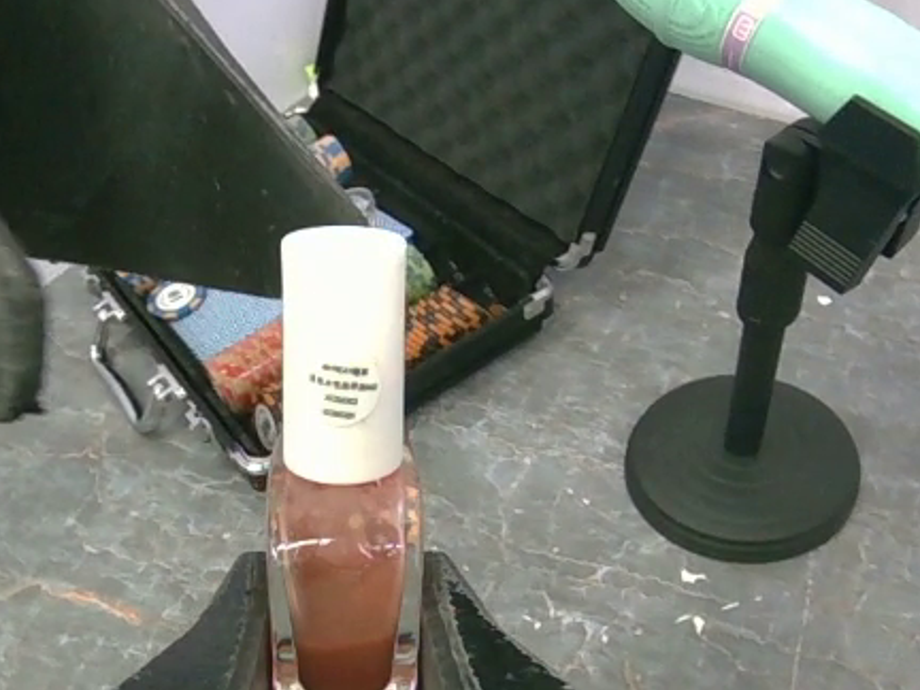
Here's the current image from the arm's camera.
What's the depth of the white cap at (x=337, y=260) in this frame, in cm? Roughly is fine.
around 11 centimeters
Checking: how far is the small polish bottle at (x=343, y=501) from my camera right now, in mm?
around 117 millimeters
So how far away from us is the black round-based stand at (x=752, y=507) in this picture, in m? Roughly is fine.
around 0.43 meters
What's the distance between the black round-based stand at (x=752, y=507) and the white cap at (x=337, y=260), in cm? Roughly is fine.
around 38 centimeters
